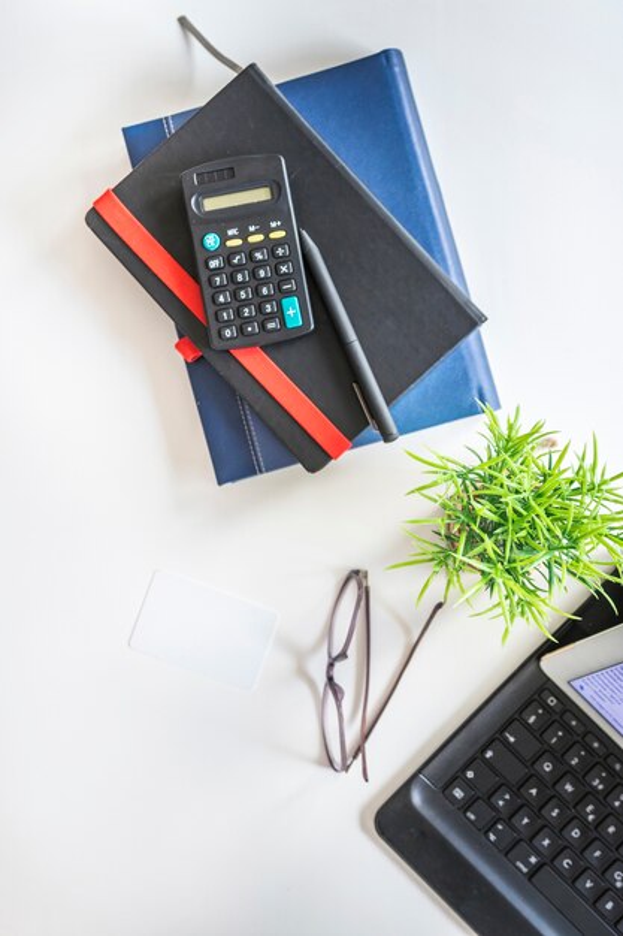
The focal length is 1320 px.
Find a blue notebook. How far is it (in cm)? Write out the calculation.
Location: (408, 193)
Edge pixels: (295, 462), (378, 53)
Span in pixels = √((378 − 295)² + (462 − 53)²) = 417 px
Real span ≈ 26.4 cm
Distance = focal length × real span ÷ span in pixels = 1320 × 26.4 ÷ 417 = 83.6 cm
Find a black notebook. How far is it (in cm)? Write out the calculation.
Location: (347, 244)
Edge pixels: (171, 139), (404, 390)
Span in pixels = √((404 − 171)² + (390 − 139)²) = 342 px
Real span ≈ 21.1 cm
Distance = focal length × real span ÷ span in pixels = 1320 × 21.1 ÷ 342 = 81.4 cm
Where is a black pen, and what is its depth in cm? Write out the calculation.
Location: (350, 344)
Edge pixels: (302, 229), (392, 441)
Span in pixels = √((392 − 302)² + (441 − 229)²) = 230 px
Real span ≈ 14.0 cm
Distance = focal length × real span ÷ span in pixels = 1320 × 14.0 ÷ 230 = 80.3 cm
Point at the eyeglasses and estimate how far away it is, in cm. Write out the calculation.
Location: (338, 654)
Edge pixels: (342, 772), (363, 571)
Span in pixels = √((363 − 342)² + (772 − 571)²) = 202 px
Real span ≈ 13.2 cm
Distance = focal length × real span ÷ span in pixels = 1320 × 13.2 ÷ 202 = 86.3 cm
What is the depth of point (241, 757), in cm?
86.7
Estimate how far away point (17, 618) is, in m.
0.871
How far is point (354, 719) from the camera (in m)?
0.864
